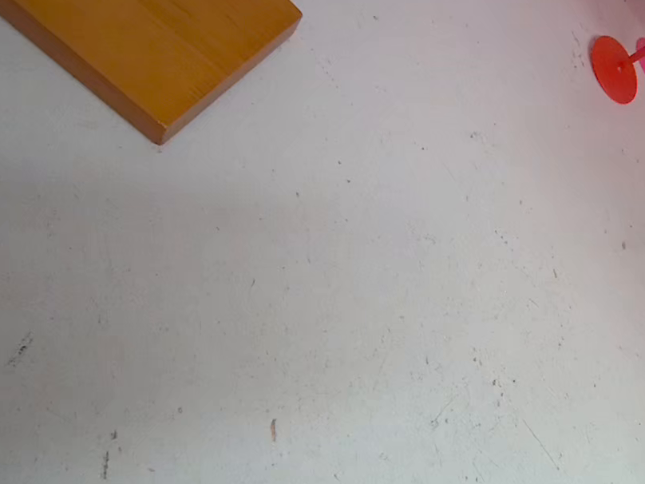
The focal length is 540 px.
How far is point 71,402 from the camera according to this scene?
261mm

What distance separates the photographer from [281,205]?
0.331 metres

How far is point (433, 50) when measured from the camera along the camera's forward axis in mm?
431

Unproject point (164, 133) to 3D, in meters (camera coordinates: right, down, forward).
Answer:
(-0.071, -0.049, 0.303)

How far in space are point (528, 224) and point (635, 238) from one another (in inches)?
5.83

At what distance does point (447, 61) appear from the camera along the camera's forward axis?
433mm

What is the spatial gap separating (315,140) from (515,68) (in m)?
0.230

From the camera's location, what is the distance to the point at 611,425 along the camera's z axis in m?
0.370

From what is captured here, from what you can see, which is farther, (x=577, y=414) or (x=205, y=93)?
(x=577, y=414)

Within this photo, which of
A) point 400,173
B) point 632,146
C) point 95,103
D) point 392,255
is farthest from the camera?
point 632,146

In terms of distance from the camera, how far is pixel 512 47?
48.1 centimetres

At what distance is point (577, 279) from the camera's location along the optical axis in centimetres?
41.1

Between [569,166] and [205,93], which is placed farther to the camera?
[569,166]

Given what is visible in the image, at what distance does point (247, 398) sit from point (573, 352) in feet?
0.804

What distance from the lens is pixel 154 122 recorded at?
0.984ft

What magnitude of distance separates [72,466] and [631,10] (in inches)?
28.01

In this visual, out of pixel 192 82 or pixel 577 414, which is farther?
pixel 577 414

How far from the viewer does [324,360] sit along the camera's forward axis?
0.305 metres

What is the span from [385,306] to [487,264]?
0.307 feet

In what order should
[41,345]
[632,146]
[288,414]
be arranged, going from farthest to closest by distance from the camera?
[632,146] > [288,414] > [41,345]

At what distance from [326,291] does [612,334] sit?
256 millimetres

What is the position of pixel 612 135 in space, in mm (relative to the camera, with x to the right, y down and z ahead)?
(300, -107, 507)

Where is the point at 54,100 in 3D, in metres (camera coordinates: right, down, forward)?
(-0.117, -0.061, 0.305)
